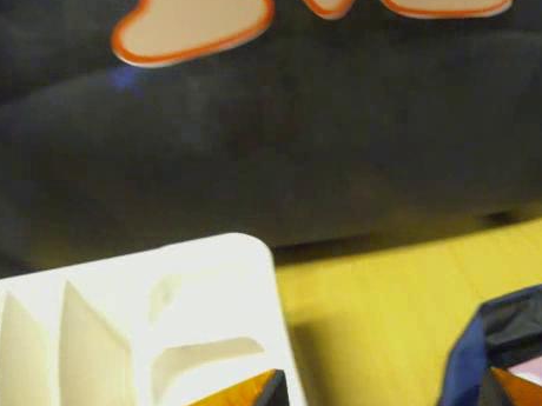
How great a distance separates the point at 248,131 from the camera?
34.9 cm

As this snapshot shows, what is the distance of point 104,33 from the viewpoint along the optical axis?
0.885 feet

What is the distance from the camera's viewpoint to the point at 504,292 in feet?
1.266

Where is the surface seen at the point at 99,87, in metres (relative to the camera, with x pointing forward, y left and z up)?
(0.305, 0.163, 0.115)

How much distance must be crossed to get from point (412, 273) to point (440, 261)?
0.046 meters

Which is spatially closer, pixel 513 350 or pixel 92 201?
pixel 513 350

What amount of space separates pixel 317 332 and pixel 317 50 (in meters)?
0.341

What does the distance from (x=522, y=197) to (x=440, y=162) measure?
0.161 metres

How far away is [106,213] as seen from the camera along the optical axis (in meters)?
0.415

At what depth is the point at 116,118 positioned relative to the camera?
327 mm

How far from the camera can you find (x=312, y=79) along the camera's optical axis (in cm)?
31.7

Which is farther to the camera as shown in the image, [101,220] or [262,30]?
[101,220]

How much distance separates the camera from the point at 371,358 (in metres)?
0.366

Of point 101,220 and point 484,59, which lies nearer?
point 484,59

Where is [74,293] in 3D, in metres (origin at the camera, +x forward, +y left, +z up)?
(0.289, 0.177, -0.083)

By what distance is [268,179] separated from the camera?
0.391m

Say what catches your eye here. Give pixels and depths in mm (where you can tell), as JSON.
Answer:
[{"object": "blue schoolbag", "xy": [468, 383], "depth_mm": 251}, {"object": "yellow table", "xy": [377, 314], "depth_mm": 414}, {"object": "white bookshelf", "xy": [153, 326]}]

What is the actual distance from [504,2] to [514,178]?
0.848ft
